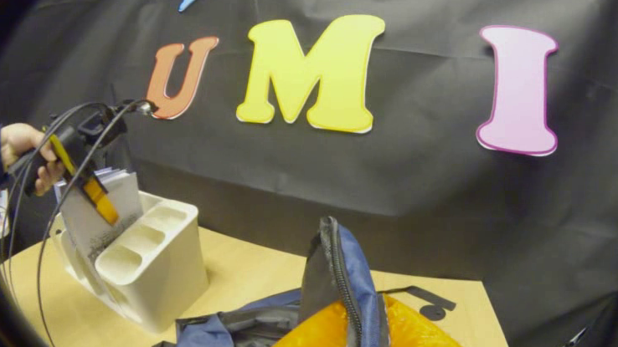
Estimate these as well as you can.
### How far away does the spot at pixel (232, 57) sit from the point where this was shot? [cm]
67.3

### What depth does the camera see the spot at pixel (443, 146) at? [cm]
45.4

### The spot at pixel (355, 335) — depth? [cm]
9.2

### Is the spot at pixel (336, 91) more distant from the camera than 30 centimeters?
Yes

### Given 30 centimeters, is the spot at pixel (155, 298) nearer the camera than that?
No

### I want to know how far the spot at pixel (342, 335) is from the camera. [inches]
3.6

